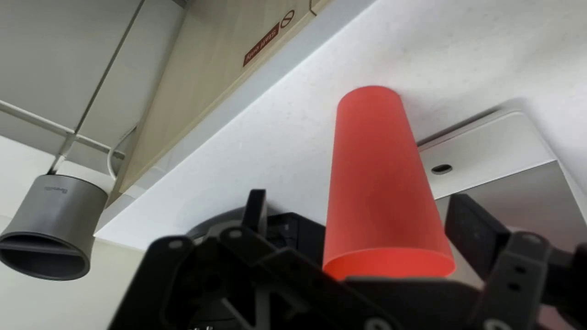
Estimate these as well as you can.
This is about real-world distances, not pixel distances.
| est. distance the spot at pixel <262, 96> to the spot at pixel <368, 294> | 24.4 centimetres. |
| the spot at pixel <356, 47> depth value | 25.8 centimetres. |
| the cup at <380, 178> depth (from camera) | 21.9 centimetres. |
| the spot at pixel <262, 96> distance from lens | 30.8 centimetres. |
